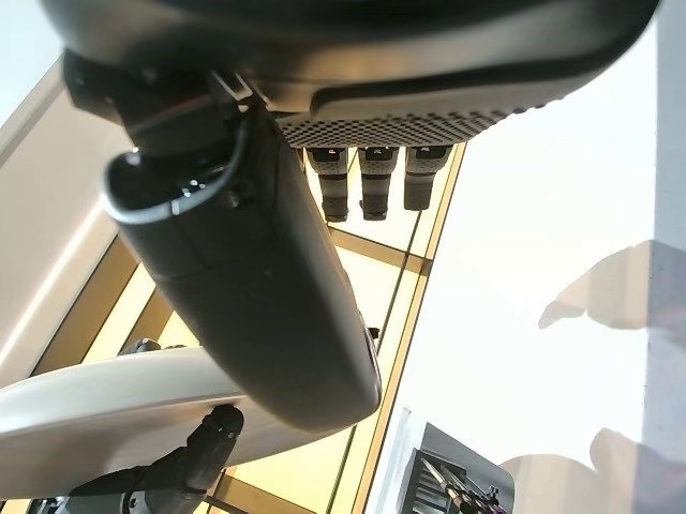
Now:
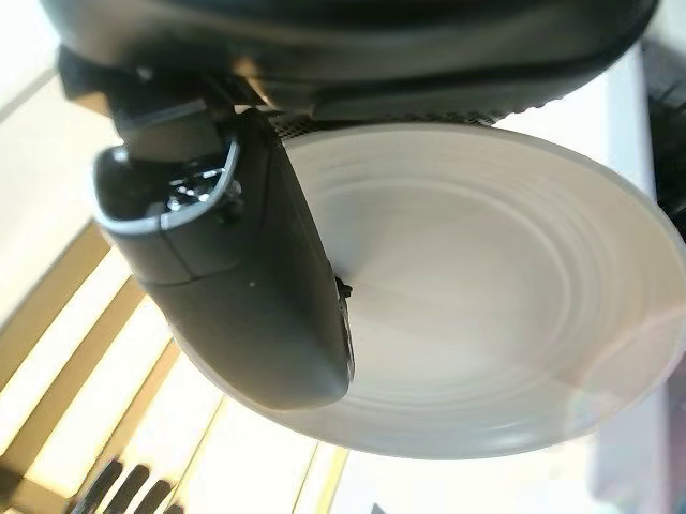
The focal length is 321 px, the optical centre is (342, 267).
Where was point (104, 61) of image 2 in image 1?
on the gripper
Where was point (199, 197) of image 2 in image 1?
moved
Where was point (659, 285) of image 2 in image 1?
out of view
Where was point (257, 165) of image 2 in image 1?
on the gripper
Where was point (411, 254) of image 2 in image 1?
hidden
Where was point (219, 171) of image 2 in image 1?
moved
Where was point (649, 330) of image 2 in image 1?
out of view
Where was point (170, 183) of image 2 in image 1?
on the gripper
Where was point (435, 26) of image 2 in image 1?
on the gripper
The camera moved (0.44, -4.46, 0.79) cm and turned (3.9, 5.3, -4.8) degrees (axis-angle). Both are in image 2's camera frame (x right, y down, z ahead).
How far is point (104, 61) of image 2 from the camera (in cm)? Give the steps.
Same point in image 1: it moves with the camera, so can't triangulate
Depth by eye ≈ 4.4 cm
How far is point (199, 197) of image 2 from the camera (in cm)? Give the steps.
Same point in image 1: it moved, so can't triangulate
Depth by eye ≈ 5.0 cm
